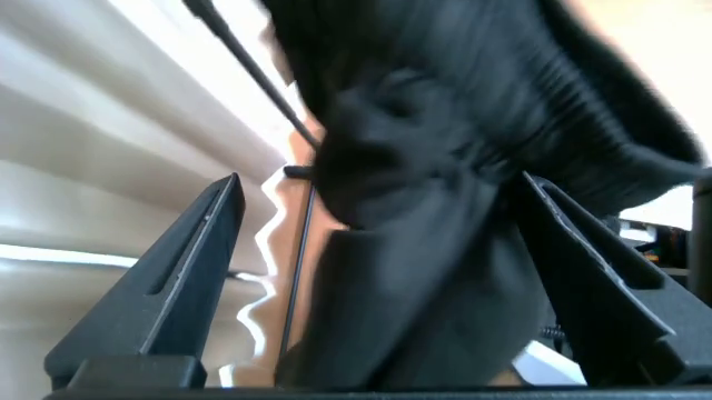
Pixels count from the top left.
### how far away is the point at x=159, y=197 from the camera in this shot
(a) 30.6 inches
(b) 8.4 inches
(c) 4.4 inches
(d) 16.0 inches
a

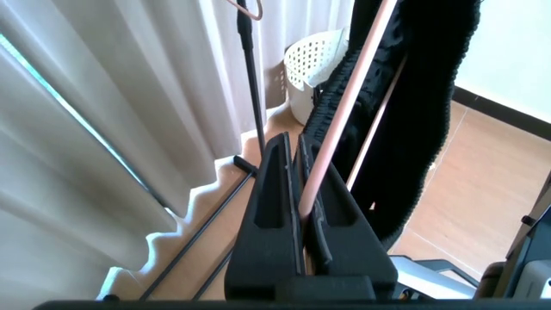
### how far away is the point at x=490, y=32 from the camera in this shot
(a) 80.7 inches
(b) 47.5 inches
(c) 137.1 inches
b

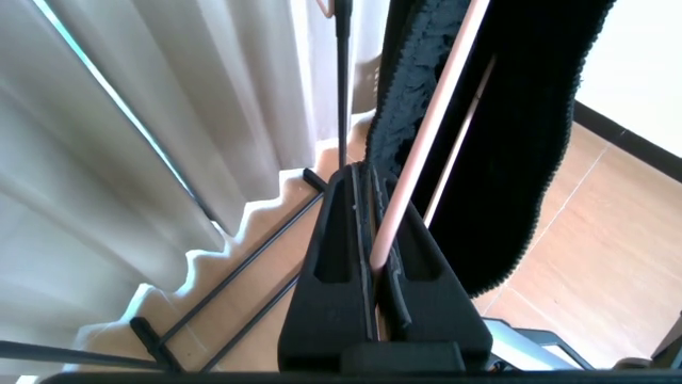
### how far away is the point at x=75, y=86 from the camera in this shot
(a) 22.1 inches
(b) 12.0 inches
a

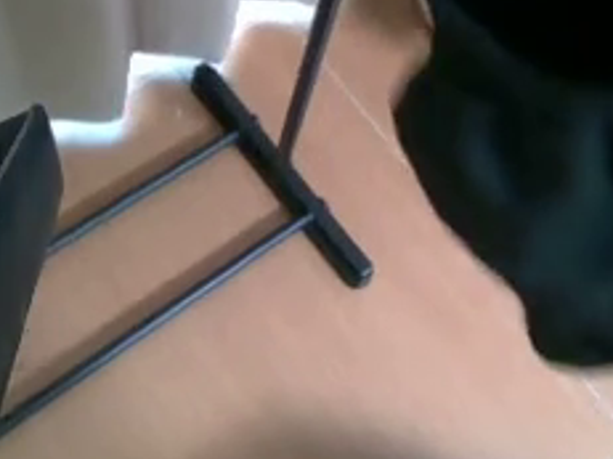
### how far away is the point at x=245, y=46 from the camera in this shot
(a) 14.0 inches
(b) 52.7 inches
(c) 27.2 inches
b

